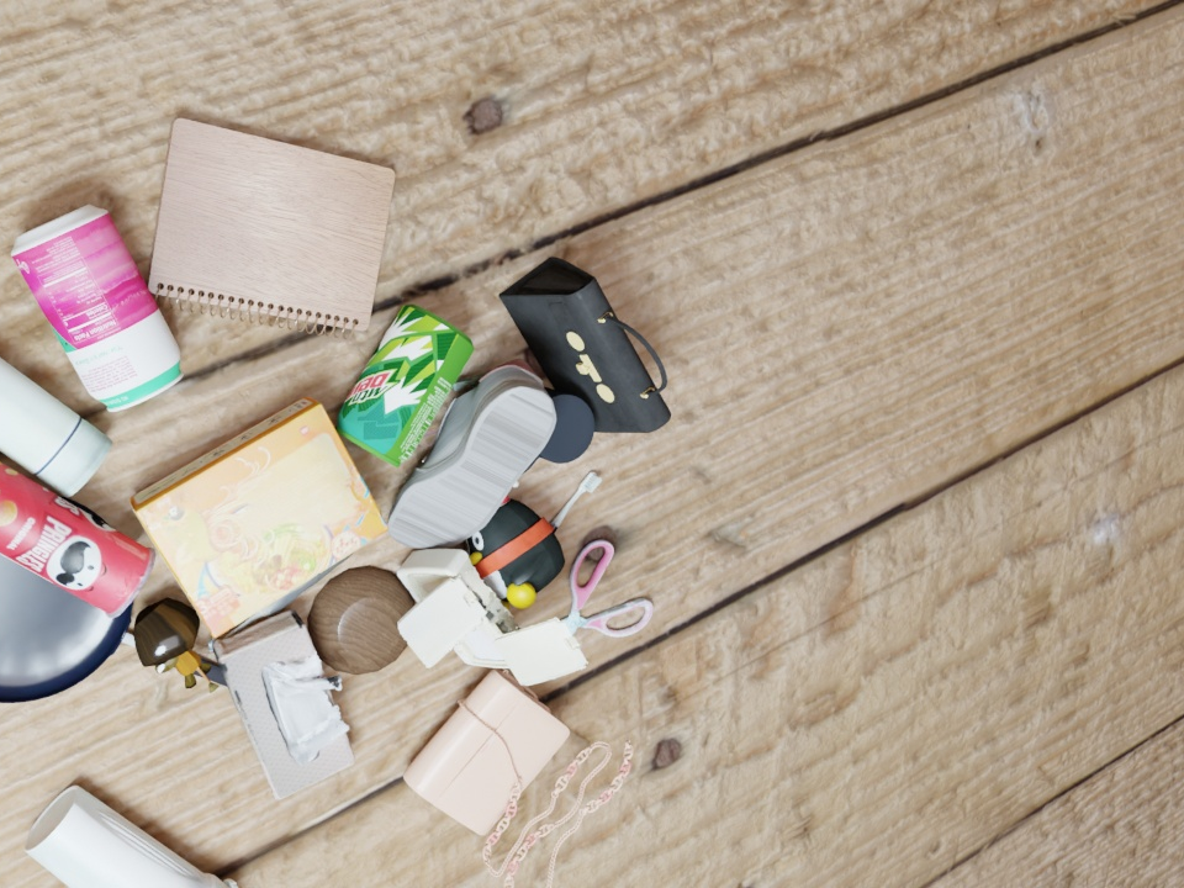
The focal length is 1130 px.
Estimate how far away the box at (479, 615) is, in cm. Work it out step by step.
Endpoints: (411, 553), (583, 670)
Physical size ≈ 20.3 cm
Size in the image = √((583 - 411)² + (670 - 553)²) = 208 px
Depth = focal length × physical size / size in the image = 1130 × 20.3 / 208 = 110.3 cm
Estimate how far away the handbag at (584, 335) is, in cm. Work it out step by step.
Endpoints: (527, 272), (657, 430)
Physical size ≈ 20.1 cm
Size in the image = √((657 - 527)² + (430 - 272)²) = 205 px
Depth = focal length × physical size / size in the image = 1130 × 20.1 / 205 = 110.8 cm
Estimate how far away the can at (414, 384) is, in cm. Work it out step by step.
Endpoints: (443, 319), (366, 450)
Physical size ≈ 14.9 cm
Size in the image = √((443 - 366)² + (450 - 319)²) = 152 px
Depth = focal length × physical size / size in the image = 1130 × 14.9 / 152 = 110.8 cm
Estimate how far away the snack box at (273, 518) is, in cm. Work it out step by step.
Endpoints: (171, 574), (357, 467)
Physical size ≈ 20.3 cm
Size in the image = √((357 - 171)² + (574 - 467)²) = 215 px
Depth = focal length × physical size / size in the image = 1130 × 20.3 / 215 = 106.7 cm
